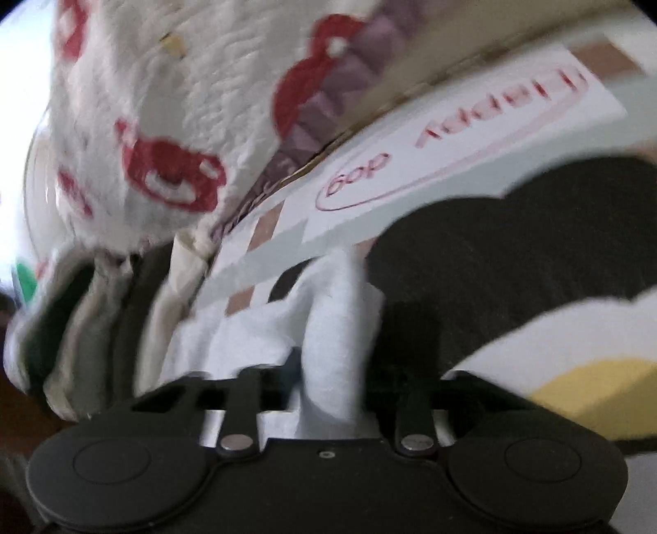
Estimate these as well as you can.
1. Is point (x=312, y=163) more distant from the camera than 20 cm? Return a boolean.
True
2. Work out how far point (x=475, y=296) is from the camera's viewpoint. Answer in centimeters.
13.4 cm
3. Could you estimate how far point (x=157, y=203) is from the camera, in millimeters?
563 mm
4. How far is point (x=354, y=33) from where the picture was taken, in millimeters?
220 mm
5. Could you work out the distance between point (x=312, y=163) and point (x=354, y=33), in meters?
0.188 m
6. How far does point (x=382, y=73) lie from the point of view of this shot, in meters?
0.257 m
